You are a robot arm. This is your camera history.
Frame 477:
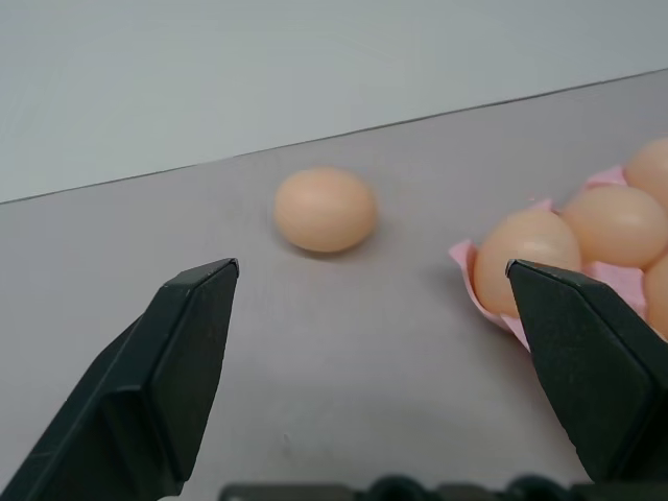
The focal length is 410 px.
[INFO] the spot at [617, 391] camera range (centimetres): 6.5
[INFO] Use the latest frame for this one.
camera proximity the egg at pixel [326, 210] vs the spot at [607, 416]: spot at [607, 416]
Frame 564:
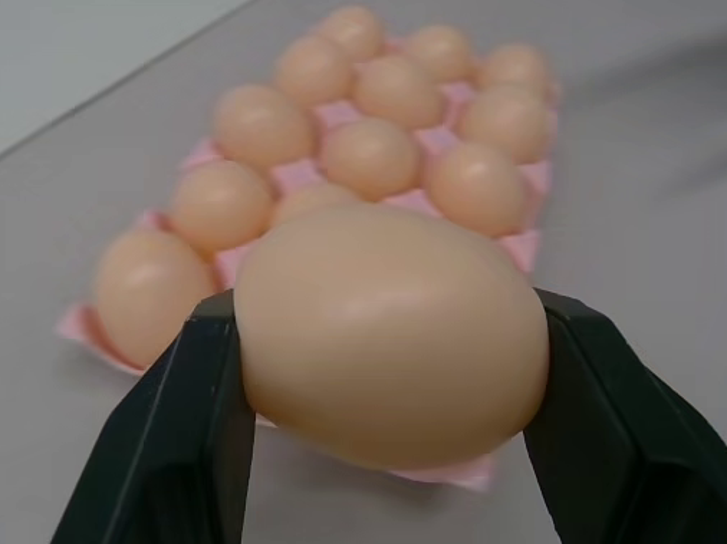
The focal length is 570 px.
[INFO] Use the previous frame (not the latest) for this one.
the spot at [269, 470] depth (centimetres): 14.1
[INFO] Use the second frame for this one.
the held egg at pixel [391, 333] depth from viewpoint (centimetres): 7.4
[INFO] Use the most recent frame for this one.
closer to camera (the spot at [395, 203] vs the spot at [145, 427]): spot at [145, 427]
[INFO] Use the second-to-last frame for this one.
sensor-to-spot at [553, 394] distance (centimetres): 8.2
